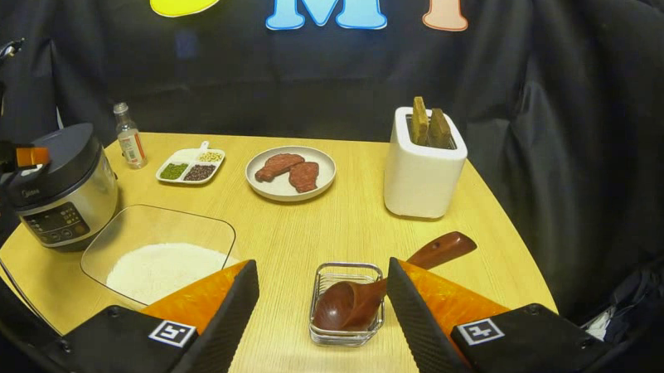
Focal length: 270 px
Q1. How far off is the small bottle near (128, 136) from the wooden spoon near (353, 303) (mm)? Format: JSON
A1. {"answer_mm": 656}

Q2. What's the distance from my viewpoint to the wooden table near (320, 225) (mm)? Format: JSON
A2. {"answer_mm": 471}

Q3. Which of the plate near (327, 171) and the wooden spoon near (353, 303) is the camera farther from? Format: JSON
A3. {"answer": "plate"}

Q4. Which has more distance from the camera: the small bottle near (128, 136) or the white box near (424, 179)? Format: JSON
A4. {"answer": "small bottle"}

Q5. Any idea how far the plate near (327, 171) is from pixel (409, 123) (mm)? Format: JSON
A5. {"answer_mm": 217}

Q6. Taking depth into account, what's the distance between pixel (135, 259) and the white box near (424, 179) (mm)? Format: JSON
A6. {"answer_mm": 518}

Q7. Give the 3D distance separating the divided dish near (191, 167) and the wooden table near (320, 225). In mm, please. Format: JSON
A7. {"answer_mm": 374}

